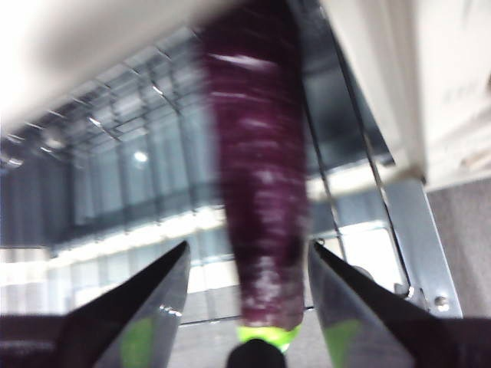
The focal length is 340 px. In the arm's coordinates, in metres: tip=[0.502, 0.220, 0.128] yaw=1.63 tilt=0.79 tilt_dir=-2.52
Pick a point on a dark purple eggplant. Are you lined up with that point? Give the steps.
Dark purple eggplant: pixel (256, 192)
Where the gripper would land if lowered straight down: (251, 249)
Offset right in the image ≈ 0.009 m
Offset up in the image ≈ 0.018 m
Image right, in the arm's axes = (cos(yaw), sin(yaw)) = (cos(1.63), sin(1.63)) = (-0.059, 0.998)
Image up, in the arm's axes = (-sin(yaw), cos(yaw)) = (-0.998, -0.059)
Move = offset right × image right + offset up × image up = 0.009 × (-0.059, 0.998) + 0.018 × (-0.998, -0.059) = (-0.018, 0.008) m
Target = tip + move = (0.502, 0.220) + (-0.018, 0.008) = (0.484, 0.228) m
Length of the move = √((-0.018)² + 0.008²) = 0.01970 m
Lined up (within 0.02 m)? 0.01970 < 0.02, so yes
